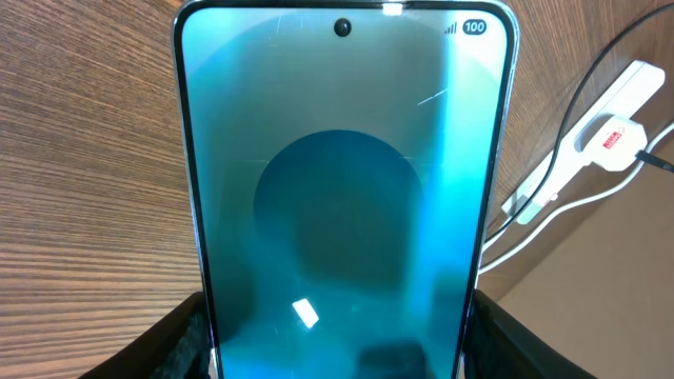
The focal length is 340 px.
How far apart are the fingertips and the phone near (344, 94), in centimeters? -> About 5.9cm from the phone near (344, 94).
